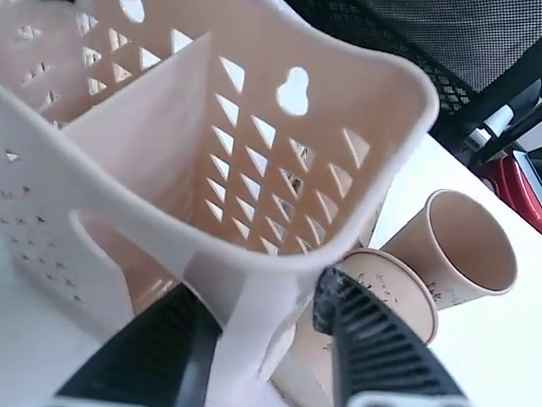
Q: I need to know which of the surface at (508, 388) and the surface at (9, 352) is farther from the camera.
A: The surface at (508, 388)
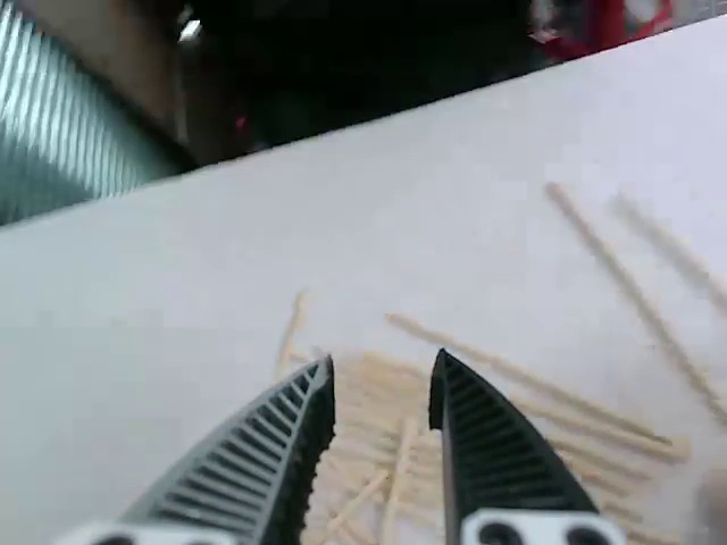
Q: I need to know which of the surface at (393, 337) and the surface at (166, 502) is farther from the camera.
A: The surface at (393, 337)
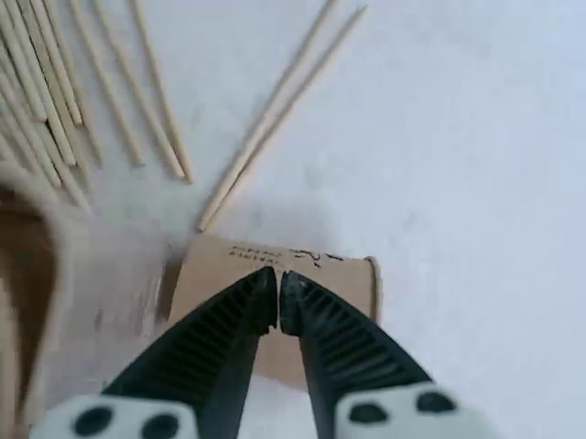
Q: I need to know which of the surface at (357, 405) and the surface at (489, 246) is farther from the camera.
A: The surface at (489, 246)
